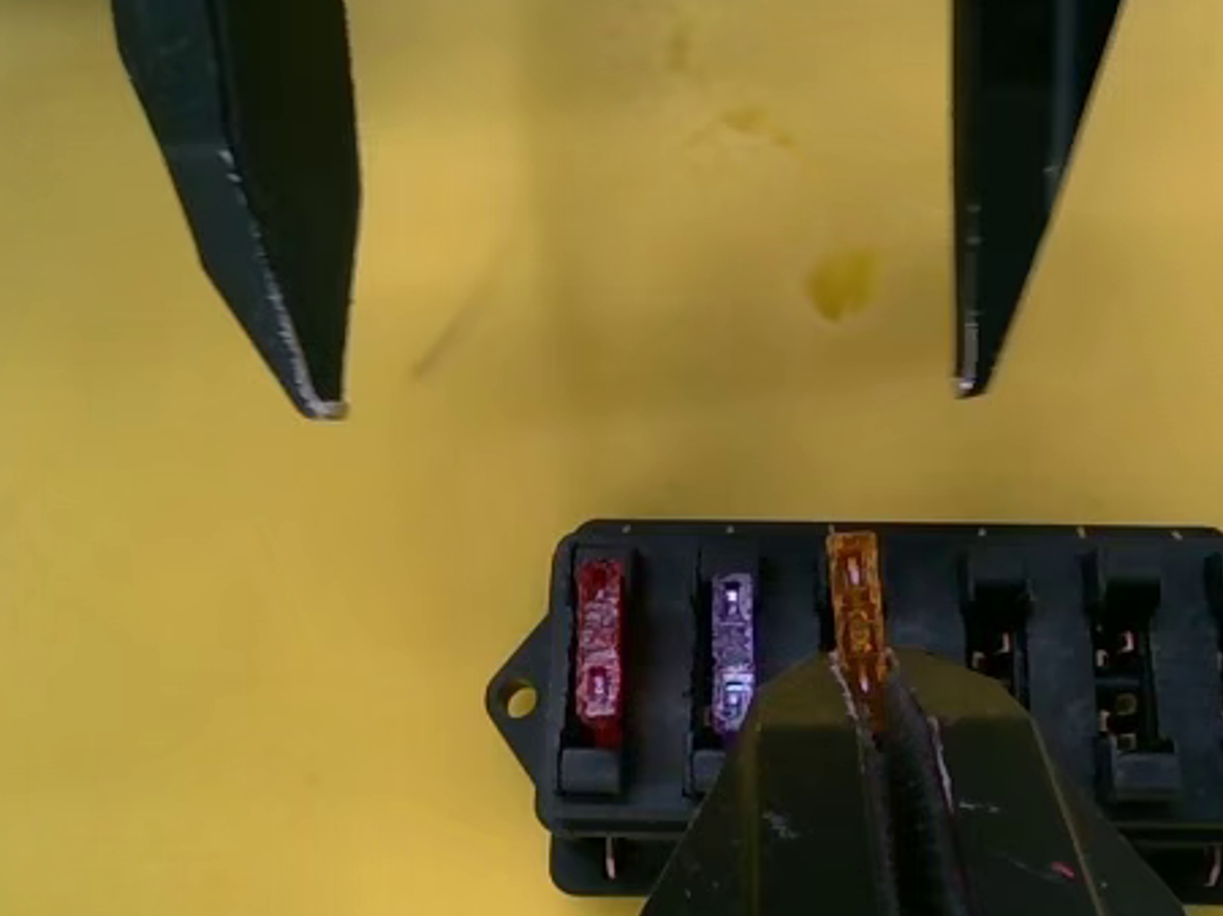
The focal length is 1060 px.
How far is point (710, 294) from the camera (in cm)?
16.4
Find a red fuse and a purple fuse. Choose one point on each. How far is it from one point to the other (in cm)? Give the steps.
Red fuse: pixel (596, 689), depth ≈ 11.8 cm
Purple fuse: pixel (729, 593), depth ≈ 12.2 cm
Offset in the image plane ≈ 1.8 cm
Depth offset = 12.2 − 11.8 = 0.4 cm
Straight-line distance = √(offset in the image plane² + depth offset²) = √(1.8² + 0.4²) = 1.8 cm
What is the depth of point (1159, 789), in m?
0.114
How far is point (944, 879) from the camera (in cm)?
6.6
